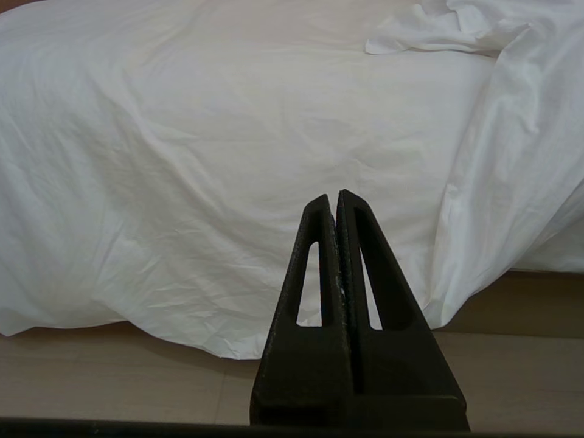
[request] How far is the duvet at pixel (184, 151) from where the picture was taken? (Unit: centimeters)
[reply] 54.0cm
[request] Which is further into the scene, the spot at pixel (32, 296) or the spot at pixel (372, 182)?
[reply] the spot at pixel (32, 296)
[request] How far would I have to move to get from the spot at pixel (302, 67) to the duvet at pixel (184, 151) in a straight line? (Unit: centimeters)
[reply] 20.2cm
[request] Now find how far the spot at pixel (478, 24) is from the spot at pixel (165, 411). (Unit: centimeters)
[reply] 83.0cm
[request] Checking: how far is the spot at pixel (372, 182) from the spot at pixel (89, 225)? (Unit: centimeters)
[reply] 41.7cm
